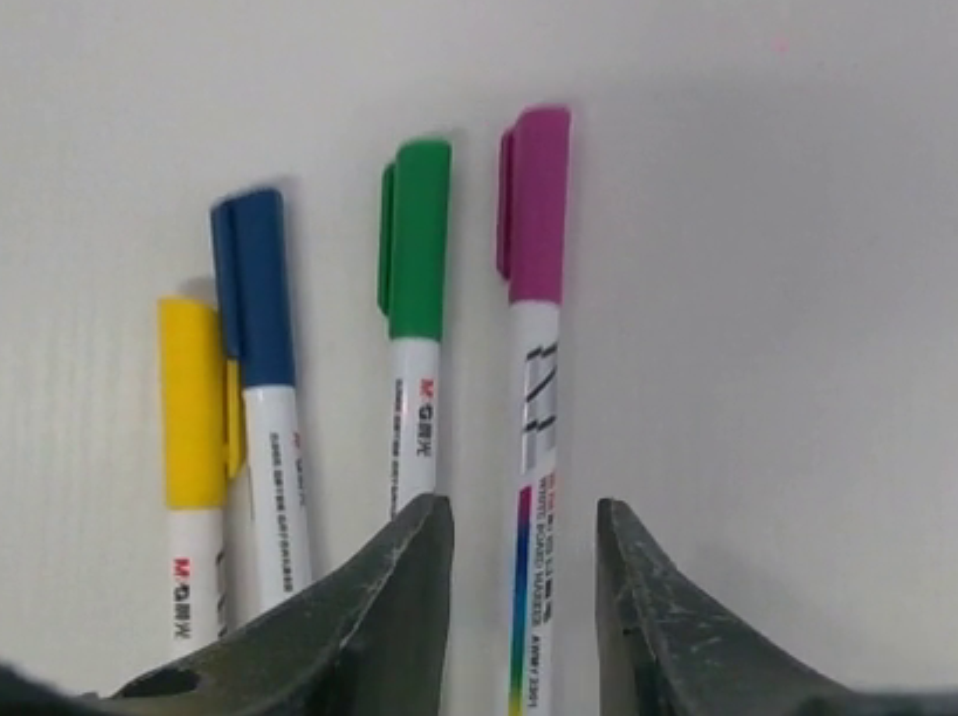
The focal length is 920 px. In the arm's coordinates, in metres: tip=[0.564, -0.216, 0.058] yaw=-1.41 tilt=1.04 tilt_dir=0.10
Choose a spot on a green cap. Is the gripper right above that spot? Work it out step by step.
Green cap: pixel (415, 181)
Spot straight below the gripper: (553, 532)
Gap right in the image ≈ -0.029 m
Gap up in the image ≈ 0.071 m
Image right, in the arm's axes = (cos(yaw), sin(yaw)) = (cos(-1.41), sin(-1.41)) = (0.160, -0.987)
Image up, in the arm's axes = (-sin(yaw), cos(yaw)) = (0.987, 0.160)
Move = gap right * image right + gap up * image up = -0.029 * (0.160, -0.987) + 0.071 * (0.987, 0.160) = (0.065, 0.040) m
Target = tip + move = (0.564, -0.216) + (0.065, 0.040) = (0.629, -0.176) m
Length of the move = sqrt(0.065^2 + 0.040^2) = 0.076 m
Lined up (within 0.02 m)? 0.076 >= 0.02, so no
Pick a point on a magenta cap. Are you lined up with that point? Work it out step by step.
Magenta cap: pixel (535, 146)
Spot straight below the gripper: (553, 532)
Gap right in the image ≈ -0.004 m
Gap up in the image ≈ 0.079 m
Image right, in the arm's axes = (cos(yaw), sin(yaw)) = (cos(-1.41), sin(-1.41)) = (0.160, -0.987)
Image up, in the arm's axes = (-sin(yaw), cos(yaw)) = (0.987, 0.160)
Move = gap right * image right + gap up * image up = -0.004 * (0.160, -0.987) + 0.079 * (0.987, 0.160) = (0.077, 0.017) m
Target = tip + move = (0.564, -0.216) + (0.077, 0.017) = (0.641, -0.199) m
Length of the move = sqrt(0.077^2 + 0.017^2) = 0.079 m
Lined up (within 0.02 m)? 0.079 >= 0.02, so no
